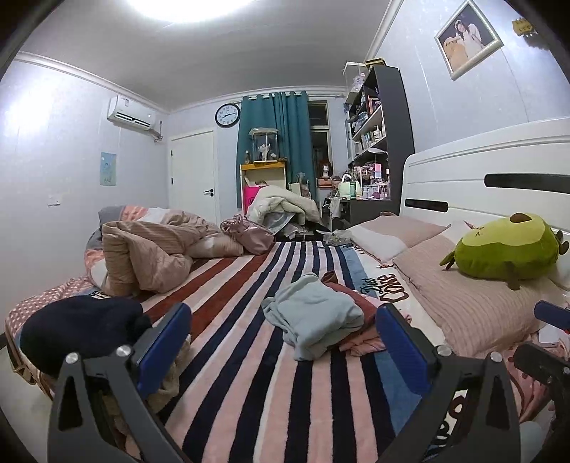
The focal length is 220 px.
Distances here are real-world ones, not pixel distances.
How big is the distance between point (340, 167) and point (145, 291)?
3.03 m

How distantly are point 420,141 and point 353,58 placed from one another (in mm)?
1688

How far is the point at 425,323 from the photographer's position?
0.45 m

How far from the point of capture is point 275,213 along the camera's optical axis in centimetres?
202.3

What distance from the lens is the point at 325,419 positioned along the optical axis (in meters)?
0.24

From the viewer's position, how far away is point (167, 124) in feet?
10.23

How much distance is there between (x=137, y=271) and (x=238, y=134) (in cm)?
300.6

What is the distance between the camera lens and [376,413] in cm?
23.5

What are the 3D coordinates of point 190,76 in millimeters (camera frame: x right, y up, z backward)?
(-1283, 2250, -2156)

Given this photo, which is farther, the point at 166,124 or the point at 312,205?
the point at 166,124

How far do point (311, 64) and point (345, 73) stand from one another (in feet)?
1.64

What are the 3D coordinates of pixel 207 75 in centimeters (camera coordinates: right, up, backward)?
(-106.2, 228.5, -225.7)

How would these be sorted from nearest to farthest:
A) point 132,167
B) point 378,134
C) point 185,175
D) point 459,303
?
point 459,303 < point 378,134 < point 132,167 < point 185,175

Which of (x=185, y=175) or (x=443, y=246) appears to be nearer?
(x=443, y=246)

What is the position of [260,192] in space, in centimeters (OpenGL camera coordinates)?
(-23.3, 47.8, -214.1)

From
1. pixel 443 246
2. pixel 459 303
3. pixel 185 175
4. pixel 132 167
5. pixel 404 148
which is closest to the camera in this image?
pixel 459 303

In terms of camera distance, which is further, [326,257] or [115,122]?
[115,122]

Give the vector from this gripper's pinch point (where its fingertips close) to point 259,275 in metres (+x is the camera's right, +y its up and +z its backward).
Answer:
(-0.103, -0.117, -0.779)

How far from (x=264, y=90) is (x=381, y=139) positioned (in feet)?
7.56

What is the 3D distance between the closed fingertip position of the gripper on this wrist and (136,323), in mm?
292

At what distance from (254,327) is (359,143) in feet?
8.09

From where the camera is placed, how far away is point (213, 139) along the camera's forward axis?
3.15 meters

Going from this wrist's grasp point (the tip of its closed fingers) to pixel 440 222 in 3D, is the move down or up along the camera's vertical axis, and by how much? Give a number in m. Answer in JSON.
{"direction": "up", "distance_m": 0.132}

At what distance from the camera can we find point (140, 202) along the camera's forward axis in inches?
106.18

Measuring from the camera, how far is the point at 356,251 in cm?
117.6

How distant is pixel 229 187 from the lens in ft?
10.73

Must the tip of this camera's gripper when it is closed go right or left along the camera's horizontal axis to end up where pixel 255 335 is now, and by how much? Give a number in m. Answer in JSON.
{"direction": "left", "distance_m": 0.069}
